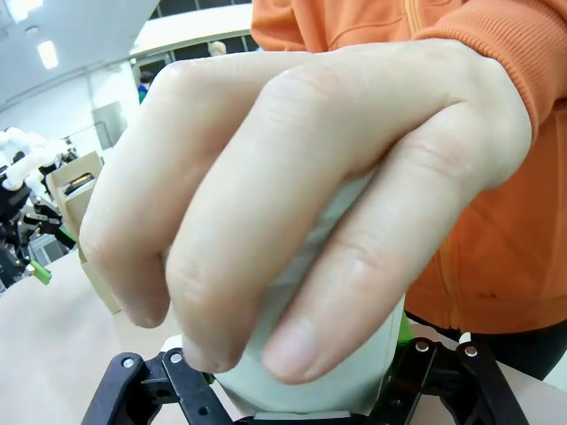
Let me know the depth of pixel (223, 203). Measure in centimetres. Number only.
=> 6
Let me know the depth of pixel (136, 72). Measure in centimetres. Number only.
=> 543
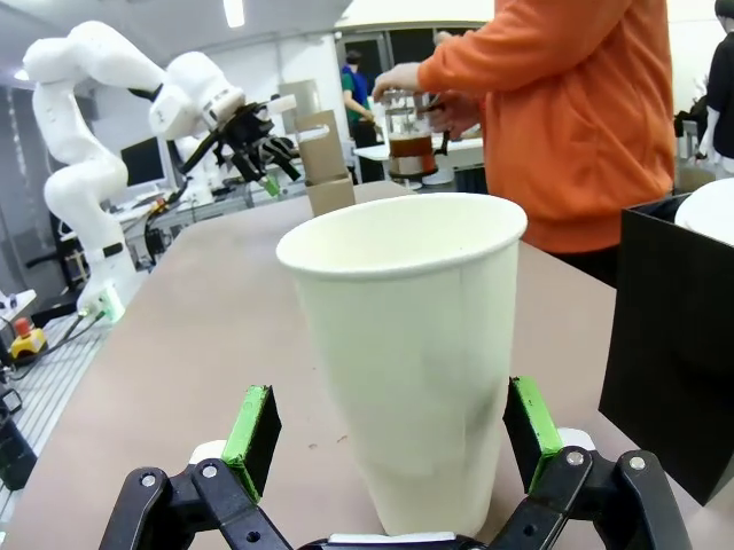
Let me know the depth of pixel (369, 324). Measure in centimetres. Number only.
=> 11
Let me know the depth of pixel (334, 325). Measure in centimetres. Number only.
=> 12
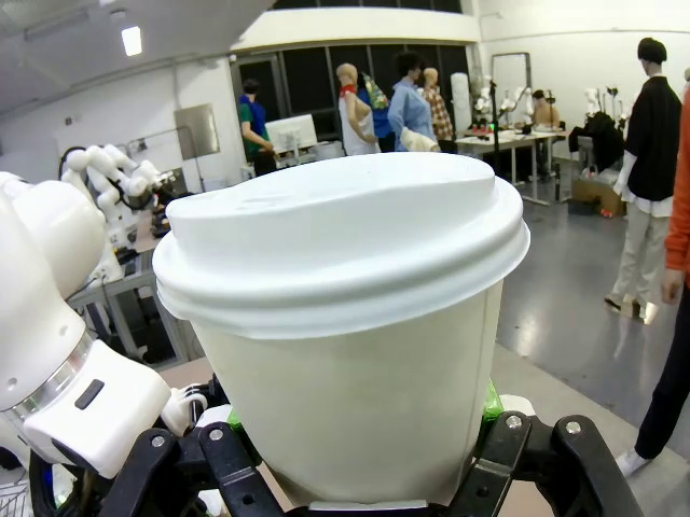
Let me know the depth of pixel (647, 172). Measure in centimetres. Number only.
=> 171
Let me know the depth of pixel (110, 265). Measure in centimetres. Number only.
=> 189
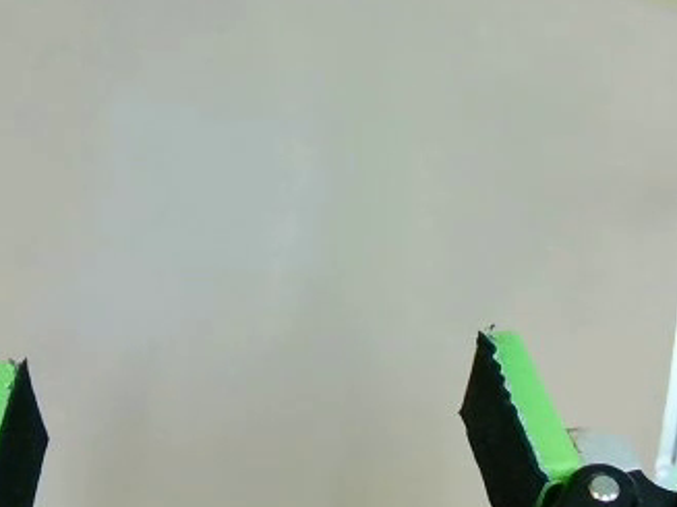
Let me know the depth of pixel (98, 65). Measure in centimetres. Number only.
=> 34
Let me know the depth of pixel (547, 174). Measure in centimetres. Number only.
=> 36
